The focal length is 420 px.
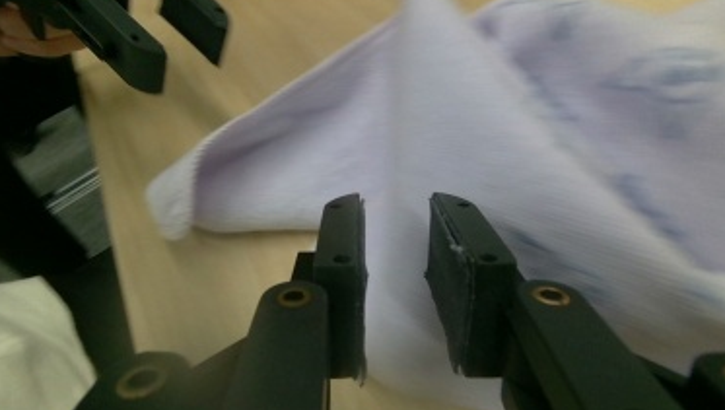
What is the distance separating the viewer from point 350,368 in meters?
0.073

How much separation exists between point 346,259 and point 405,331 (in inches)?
1.84

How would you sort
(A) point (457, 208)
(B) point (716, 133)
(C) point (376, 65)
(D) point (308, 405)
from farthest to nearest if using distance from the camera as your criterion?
(C) point (376, 65)
(B) point (716, 133)
(A) point (457, 208)
(D) point (308, 405)

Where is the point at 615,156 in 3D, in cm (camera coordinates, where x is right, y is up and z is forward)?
(10.1, 1.9, 16.8)

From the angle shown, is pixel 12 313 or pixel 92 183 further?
pixel 92 183

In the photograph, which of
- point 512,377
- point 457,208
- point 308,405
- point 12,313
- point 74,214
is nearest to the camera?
point 308,405

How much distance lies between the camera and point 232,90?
262mm

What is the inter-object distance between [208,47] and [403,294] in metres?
0.148

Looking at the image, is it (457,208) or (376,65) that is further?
(376,65)

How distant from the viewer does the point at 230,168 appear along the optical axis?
0.652ft

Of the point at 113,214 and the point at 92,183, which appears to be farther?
the point at 92,183

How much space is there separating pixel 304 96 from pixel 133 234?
11.0 centimetres

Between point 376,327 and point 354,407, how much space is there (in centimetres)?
4.1

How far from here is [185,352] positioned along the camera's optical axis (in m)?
0.167

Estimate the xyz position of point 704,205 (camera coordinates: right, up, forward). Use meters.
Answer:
(0.110, 0.000, 0.136)

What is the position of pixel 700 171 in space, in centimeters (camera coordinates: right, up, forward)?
(11.9, 1.2, 14.8)

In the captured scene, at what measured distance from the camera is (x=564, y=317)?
0.063 metres

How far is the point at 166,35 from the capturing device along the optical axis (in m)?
0.324

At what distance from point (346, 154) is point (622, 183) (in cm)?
10.8

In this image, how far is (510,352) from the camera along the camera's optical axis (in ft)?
0.234

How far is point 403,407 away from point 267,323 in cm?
9.7

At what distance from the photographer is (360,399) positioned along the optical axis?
143 mm

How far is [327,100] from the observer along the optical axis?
0.212 metres
